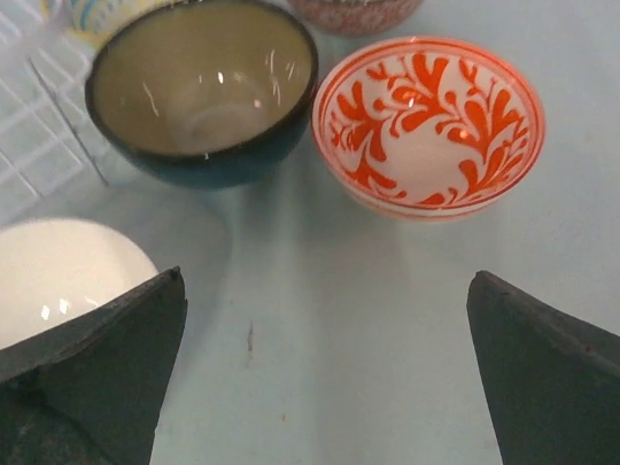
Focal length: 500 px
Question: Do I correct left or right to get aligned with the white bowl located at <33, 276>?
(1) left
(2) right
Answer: 1

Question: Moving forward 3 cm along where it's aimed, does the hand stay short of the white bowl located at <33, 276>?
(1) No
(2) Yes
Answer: 2

